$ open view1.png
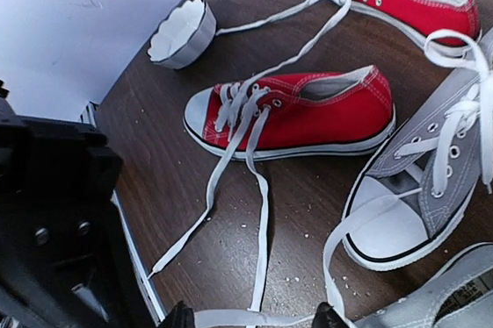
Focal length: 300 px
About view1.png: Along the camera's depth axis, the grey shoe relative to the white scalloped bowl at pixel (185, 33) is closer.
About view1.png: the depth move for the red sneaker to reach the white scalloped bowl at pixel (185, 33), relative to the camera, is farther
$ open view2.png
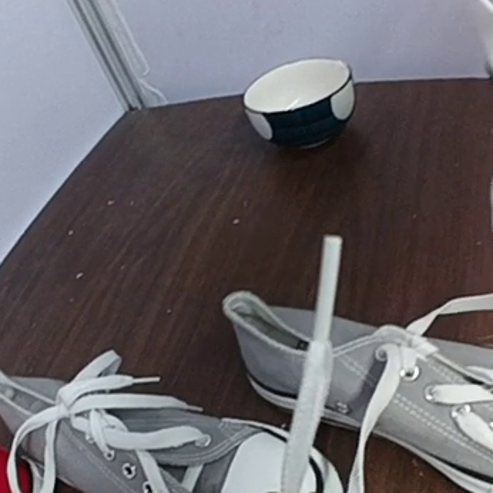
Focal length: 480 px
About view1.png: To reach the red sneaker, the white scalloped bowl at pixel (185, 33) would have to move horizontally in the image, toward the right.
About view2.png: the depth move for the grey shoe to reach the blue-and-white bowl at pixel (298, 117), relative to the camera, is farther
